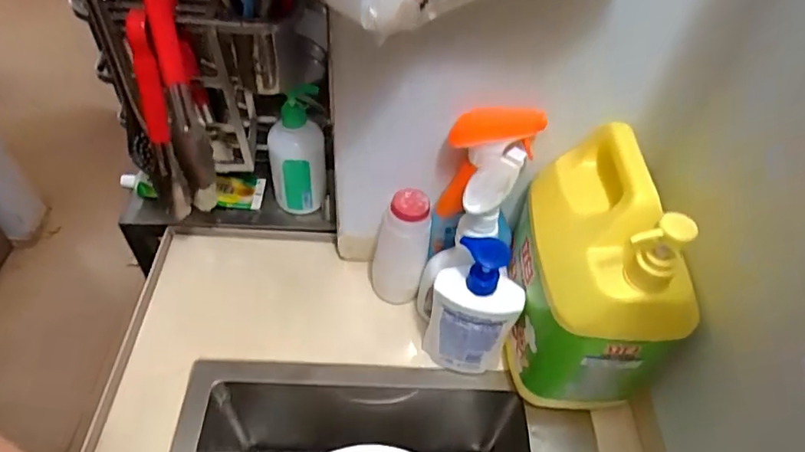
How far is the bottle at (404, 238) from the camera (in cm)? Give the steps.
Edge pixels: (416, 188), (389, 303)
Physical size ≈ 14.0 cm
Size in the image = √((416 − 389)² + (303 − 188)²) = 118 px
Focal length ≈ 540 px
Distance from the camera = focal length × physical size / size in the image = 540 × 14.0 / 118 = 64.1 cm
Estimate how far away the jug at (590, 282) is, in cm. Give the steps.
Edge pixels: (601, 126), (601, 408)
Physical size ≈ 28.4 cm
Size in the image = 408 − 126 = 282 px
Distance from the camera = focal length × physical size / size in the image = 540 × 28.4 / 282 = 54.4 cm
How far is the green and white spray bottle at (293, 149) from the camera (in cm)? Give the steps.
Edge pixels: (290, 92), (305, 214)
Physical size ≈ 16.4 cm
Size in the image = √((305 − 290)² + (214 − 92)²) = 123 px
Distance from the camera = focal length × physical size / size in the image = 540 × 16.4 / 123 = 72.0 cm
